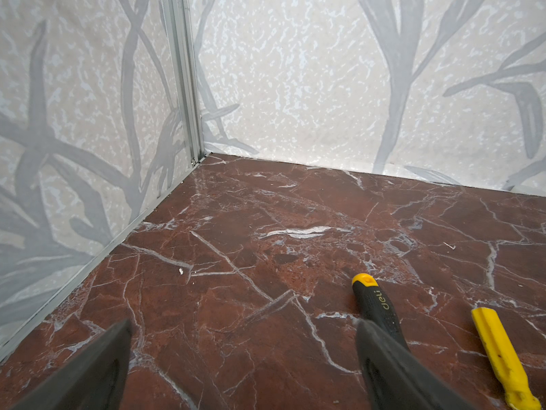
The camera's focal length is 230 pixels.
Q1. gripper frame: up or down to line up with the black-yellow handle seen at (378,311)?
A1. Down

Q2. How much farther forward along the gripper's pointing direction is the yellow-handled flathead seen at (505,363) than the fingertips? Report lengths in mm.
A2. 38 millimetres

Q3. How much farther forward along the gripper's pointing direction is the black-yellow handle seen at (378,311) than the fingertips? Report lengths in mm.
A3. 73 millimetres

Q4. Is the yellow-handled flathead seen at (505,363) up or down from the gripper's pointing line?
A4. Down

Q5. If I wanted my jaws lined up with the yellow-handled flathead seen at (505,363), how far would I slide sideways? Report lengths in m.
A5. Right 0.196 metres

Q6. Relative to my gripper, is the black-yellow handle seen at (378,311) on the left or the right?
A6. Right

